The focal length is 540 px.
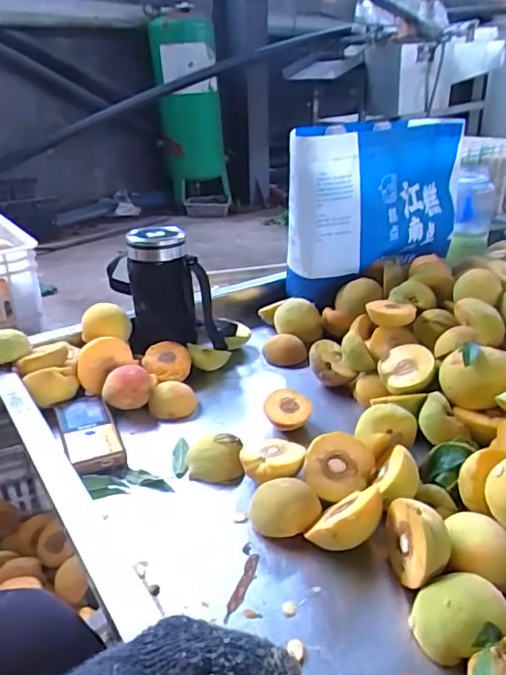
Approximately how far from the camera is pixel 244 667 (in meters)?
0.177

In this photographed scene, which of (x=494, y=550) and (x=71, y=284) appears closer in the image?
(x=494, y=550)

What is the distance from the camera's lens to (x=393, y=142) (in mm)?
799

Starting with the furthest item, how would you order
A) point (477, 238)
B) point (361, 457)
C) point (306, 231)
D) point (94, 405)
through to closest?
point (477, 238), point (306, 231), point (94, 405), point (361, 457)

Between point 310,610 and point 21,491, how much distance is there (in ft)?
1.861

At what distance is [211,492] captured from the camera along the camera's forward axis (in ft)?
1.700

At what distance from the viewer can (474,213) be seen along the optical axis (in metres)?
1.019

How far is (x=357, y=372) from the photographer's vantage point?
66.5 cm

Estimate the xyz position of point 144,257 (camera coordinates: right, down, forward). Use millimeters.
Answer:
(-137, -101, 678)

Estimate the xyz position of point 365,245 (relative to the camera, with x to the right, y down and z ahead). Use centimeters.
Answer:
(16.8, -13.8, 80.5)

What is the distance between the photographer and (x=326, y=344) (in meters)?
0.690

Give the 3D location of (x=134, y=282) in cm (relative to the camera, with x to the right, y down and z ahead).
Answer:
(-16.5, -7.6, 74.9)

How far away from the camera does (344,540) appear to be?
418 mm

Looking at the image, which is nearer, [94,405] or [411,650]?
[411,650]

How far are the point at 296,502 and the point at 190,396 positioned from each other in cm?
23.2

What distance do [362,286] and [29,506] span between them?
595 millimetres

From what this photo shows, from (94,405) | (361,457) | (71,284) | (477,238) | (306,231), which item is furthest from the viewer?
(71,284)

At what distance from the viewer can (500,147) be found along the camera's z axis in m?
1.903

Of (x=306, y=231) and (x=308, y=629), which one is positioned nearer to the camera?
(x=308, y=629)

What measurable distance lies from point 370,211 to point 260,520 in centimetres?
50.3

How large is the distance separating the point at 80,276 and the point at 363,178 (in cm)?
166.4

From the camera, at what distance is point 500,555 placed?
1.329 ft

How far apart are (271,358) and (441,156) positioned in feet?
1.493
